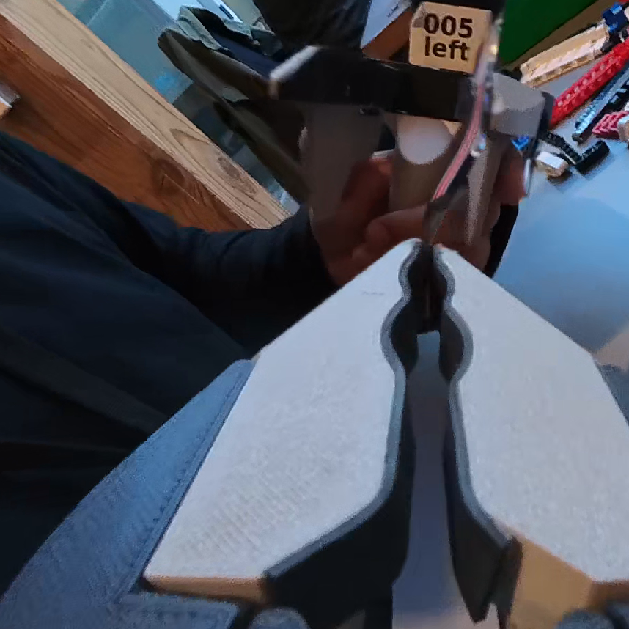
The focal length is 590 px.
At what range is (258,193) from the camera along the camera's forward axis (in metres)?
1.16

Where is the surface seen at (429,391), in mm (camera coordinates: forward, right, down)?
(346, 72, 46)

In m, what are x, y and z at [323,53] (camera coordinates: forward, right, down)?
(0.177, 0.005, -0.078)

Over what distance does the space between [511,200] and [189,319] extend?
0.21 meters

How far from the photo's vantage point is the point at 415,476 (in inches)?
12.23

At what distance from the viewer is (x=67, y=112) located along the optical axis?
979mm

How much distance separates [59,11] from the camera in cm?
103.1

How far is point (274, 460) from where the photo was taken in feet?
0.27

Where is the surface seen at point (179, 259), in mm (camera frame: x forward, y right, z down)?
(466, -93, -41)

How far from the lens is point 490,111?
0.510ft

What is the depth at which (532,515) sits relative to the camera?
6.8 cm

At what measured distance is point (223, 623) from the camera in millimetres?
63

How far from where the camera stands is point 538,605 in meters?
0.07
